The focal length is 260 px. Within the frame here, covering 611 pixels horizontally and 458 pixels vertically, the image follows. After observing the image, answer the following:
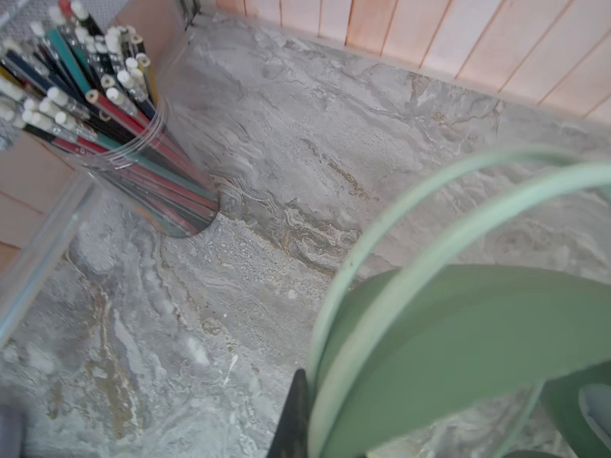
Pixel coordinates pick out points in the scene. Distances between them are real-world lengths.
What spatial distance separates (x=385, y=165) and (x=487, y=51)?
0.826 feet

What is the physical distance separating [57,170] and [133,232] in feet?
0.537

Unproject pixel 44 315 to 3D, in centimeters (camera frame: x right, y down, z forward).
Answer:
(-27.9, 8.7, 28.2)

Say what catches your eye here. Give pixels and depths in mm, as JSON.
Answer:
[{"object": "pencil cup", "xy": [145, 158], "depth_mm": 204}]

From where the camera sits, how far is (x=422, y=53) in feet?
1.424

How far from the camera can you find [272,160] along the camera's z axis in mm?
355

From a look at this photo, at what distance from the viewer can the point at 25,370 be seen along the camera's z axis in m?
0.264

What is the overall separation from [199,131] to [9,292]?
11.21 inches

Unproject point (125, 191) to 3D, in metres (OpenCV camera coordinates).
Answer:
(-0.157, -0.031, 0.230)

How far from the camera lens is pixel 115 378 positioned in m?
0.263

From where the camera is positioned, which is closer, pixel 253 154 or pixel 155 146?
pixel 155 146

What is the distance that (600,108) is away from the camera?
41.1 cm

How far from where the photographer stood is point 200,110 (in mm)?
380

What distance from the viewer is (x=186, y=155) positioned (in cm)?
25.3

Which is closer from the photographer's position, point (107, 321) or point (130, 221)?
point (107, 321)

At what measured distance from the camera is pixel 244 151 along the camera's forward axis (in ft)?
1.178

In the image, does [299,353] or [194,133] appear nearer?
[299,353]

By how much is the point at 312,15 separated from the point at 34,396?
23.42 inches
